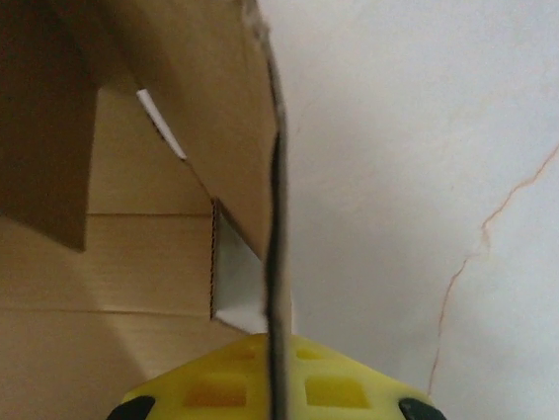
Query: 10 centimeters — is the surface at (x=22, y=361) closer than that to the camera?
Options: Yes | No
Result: No
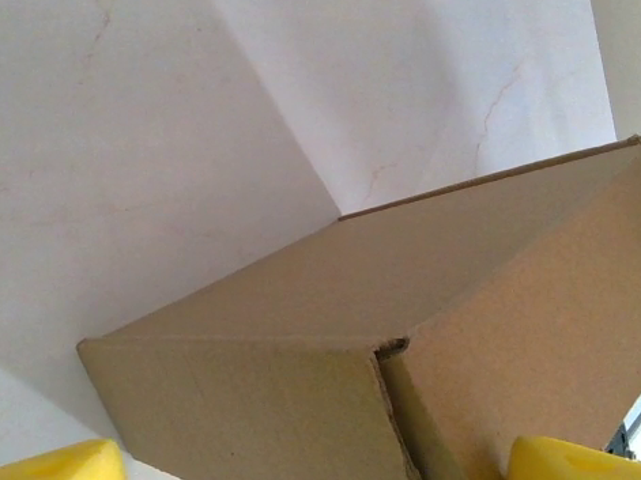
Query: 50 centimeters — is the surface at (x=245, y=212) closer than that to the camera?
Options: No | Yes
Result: Yes
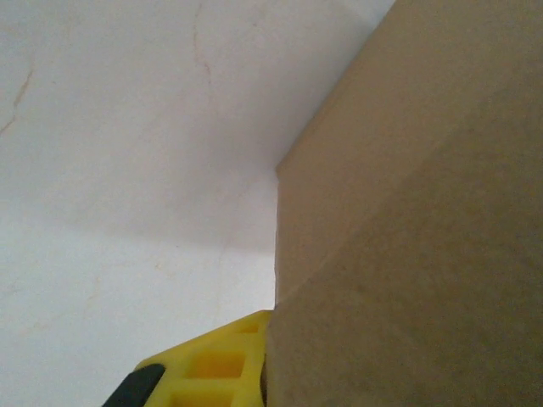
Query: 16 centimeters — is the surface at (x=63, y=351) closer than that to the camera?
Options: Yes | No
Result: No
